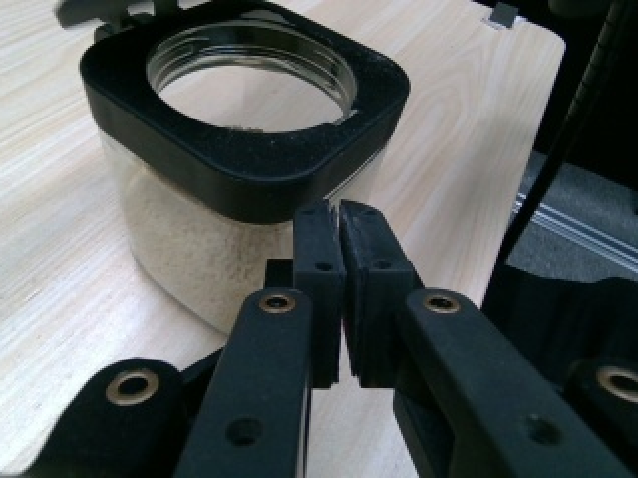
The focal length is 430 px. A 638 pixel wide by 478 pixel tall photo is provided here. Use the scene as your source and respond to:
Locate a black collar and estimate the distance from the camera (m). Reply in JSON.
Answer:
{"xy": [184, 150], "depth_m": 0.097}

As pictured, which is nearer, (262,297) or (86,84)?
(262,297)

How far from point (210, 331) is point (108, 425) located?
0.350ft

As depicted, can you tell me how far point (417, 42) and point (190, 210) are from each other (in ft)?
0.929

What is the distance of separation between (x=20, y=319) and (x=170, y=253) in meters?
0.062

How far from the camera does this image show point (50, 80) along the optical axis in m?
0.231

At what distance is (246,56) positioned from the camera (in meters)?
0.144

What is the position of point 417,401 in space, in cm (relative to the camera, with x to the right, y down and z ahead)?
(1.8, 2.9, 7.8)

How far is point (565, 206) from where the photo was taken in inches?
48.09

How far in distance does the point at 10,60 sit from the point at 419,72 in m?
0.253

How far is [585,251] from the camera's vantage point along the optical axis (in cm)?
112.1

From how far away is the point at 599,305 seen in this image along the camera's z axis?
0.932 feet

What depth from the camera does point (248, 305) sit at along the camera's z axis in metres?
0.073

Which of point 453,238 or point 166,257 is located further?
point 453,238

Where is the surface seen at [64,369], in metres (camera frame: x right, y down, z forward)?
(-0.084, 0.043, 0.139)

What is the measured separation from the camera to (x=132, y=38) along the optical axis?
11.9 centimetres

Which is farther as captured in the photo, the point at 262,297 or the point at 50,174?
the point at 50,174

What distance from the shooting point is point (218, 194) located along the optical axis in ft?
0.329
